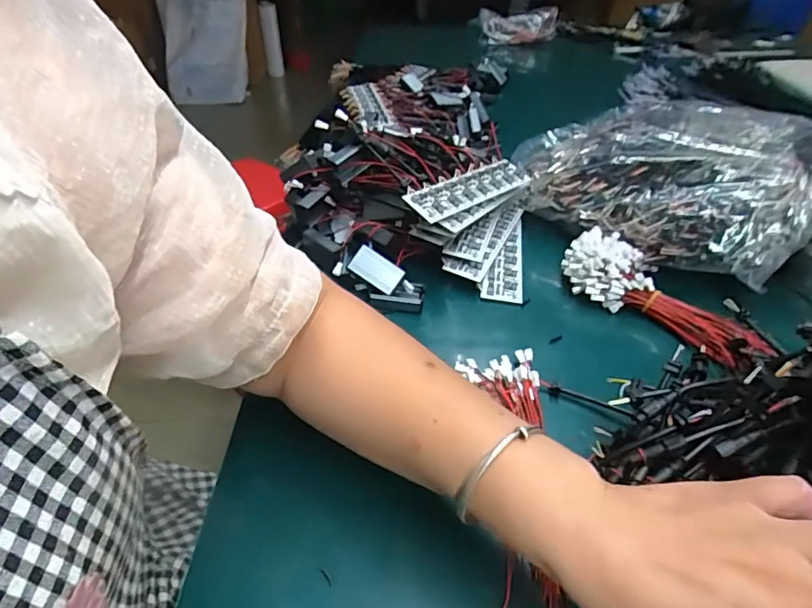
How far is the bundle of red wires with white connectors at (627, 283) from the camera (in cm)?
47.5
